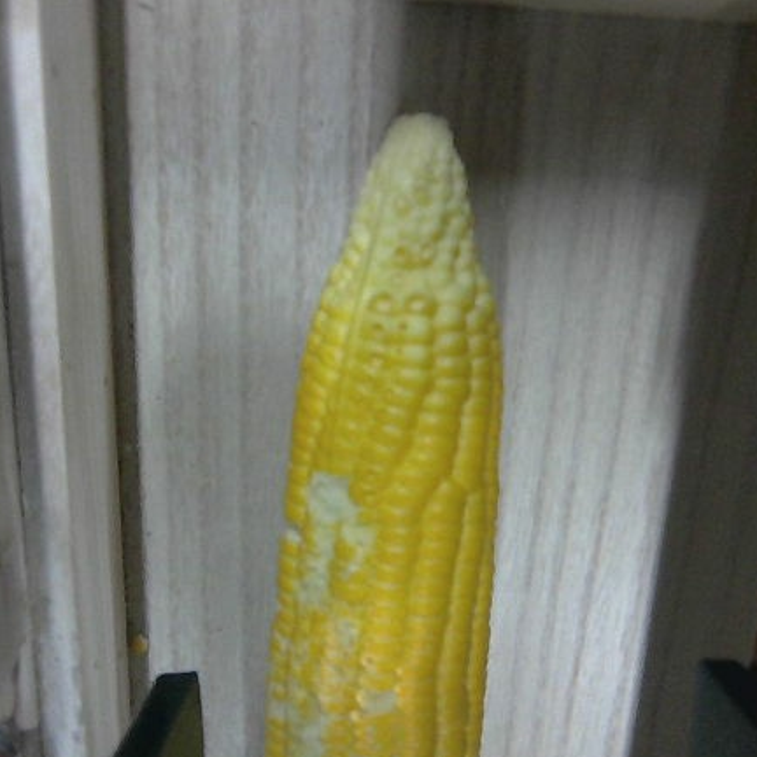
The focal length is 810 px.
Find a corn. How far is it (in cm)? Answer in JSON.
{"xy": [386, 552], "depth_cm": 13.3}
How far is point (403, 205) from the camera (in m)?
0.13
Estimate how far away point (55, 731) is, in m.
0.17
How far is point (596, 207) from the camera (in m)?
0.18
